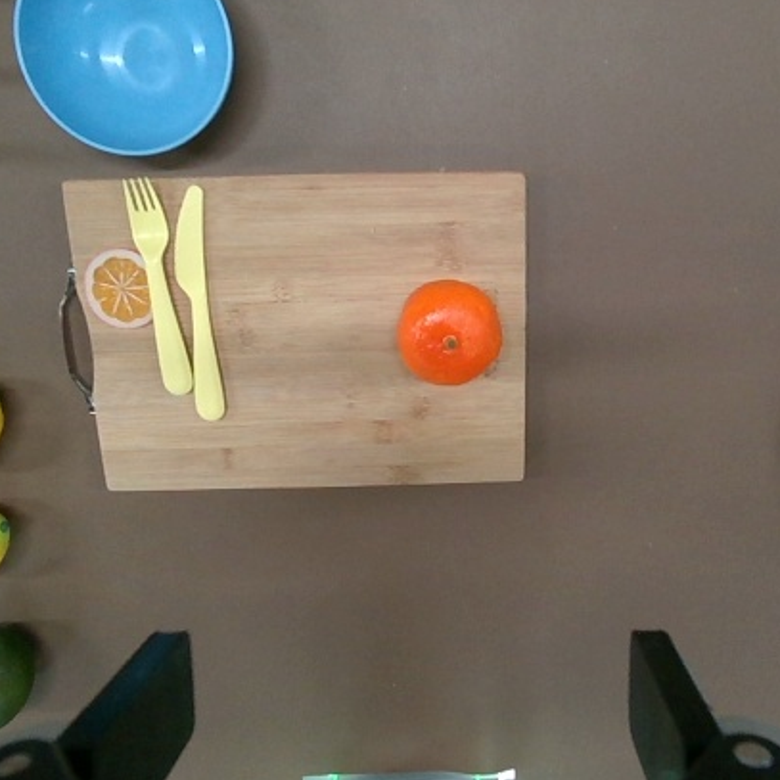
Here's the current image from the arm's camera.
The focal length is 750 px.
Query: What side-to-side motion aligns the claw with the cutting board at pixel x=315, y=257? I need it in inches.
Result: My estimate is 3.8 inches to the left.
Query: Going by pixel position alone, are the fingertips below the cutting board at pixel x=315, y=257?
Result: Yes.
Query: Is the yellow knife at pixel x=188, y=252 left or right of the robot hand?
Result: Left, as far as I can tell.
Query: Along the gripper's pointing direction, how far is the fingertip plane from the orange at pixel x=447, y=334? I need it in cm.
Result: 33.9 centimeters more.
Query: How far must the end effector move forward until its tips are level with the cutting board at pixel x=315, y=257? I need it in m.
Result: 0.385 meters along the approach axis.
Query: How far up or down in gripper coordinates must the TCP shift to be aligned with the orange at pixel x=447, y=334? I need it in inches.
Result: It's 2.1 inches up in the gripper's frame.
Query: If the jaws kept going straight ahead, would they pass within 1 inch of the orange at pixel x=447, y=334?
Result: no
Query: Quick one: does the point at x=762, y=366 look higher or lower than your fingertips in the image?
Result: The point at x=762, y=366 is higher in the image.
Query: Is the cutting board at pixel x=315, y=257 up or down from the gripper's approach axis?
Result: It's up.
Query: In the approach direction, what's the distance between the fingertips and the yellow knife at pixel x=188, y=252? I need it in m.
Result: Close to 0.377 meters.
